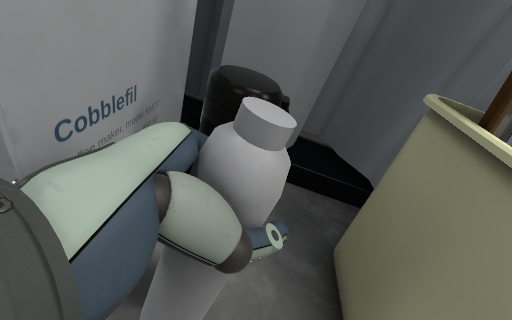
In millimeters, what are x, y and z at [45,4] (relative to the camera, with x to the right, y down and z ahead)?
(-107, -79, 120)

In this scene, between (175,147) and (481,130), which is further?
(481,130)

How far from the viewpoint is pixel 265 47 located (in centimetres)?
32.2

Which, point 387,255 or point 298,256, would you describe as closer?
point 387,255

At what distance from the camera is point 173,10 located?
0.798 ft

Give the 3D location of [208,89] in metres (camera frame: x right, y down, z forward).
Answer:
(-0.043, -0.064, 0.215)

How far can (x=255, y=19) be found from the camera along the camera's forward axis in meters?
0.31

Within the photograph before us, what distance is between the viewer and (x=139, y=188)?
0.07 metres

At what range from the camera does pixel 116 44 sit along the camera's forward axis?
0.18 meters

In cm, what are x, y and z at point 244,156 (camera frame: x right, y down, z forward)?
(-0.5, -0.1, 9.6)

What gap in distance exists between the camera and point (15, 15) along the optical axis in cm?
10.9

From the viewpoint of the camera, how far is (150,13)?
207 millimetres

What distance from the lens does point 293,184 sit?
47.3 centimetres

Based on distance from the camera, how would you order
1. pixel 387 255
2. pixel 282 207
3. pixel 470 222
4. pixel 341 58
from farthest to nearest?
pixel 341 58, pixel 282 207, pixel 387 255, pixel 470 222

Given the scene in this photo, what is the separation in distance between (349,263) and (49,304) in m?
0.32

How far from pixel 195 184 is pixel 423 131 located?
0.24 meters

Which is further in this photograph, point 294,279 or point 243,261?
point 294,279

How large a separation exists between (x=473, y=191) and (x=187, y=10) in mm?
320

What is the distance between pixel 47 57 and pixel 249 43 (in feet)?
0.79

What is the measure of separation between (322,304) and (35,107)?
0.34 metres

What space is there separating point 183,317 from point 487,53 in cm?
44.3

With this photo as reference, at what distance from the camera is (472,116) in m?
0.25

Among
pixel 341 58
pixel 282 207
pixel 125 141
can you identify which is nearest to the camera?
pixel 125 141
